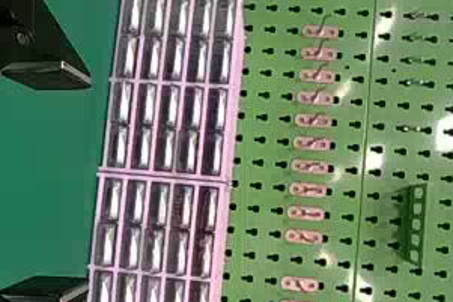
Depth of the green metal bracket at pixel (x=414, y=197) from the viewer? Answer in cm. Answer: 65.0 centimetres.
